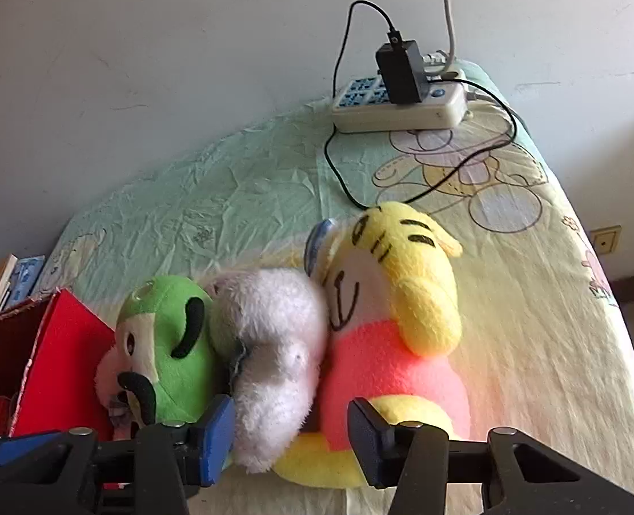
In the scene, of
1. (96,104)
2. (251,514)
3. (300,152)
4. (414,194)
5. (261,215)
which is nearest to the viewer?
(251,514)

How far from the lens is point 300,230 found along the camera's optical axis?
43.1 cm

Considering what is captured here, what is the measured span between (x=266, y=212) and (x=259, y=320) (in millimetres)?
262

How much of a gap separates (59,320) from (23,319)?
0.256 ft

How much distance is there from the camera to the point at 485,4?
1.623 feet

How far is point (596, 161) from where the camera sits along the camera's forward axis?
66.3cm

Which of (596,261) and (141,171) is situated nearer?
(596,261)

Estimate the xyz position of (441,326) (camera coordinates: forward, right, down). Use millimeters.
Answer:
(196, 60, 32)

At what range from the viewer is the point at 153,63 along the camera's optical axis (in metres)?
0.564

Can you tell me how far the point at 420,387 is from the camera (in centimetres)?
19.8

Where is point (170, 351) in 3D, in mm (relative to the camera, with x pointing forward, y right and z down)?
(237, -86, 55)

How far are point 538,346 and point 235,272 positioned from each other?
11.53 inches

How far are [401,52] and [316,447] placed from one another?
1.229 ft

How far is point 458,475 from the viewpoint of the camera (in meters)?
0.085

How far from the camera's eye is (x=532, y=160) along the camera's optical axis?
1.214 feet

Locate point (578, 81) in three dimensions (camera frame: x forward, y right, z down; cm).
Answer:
(55.7, 42.7, -29.7)

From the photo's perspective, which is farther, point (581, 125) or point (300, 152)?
point (581, 125)

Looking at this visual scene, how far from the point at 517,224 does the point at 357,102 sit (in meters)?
0.260

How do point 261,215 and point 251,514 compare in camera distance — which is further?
point 261,215

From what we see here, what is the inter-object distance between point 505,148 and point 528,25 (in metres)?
0.291

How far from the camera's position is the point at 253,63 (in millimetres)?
577

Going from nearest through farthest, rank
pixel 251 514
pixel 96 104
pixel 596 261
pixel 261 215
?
pixel 251 514
pixel 596 261
pixel 261 215
pixel 96 104

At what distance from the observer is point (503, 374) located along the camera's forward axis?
0.253 metres
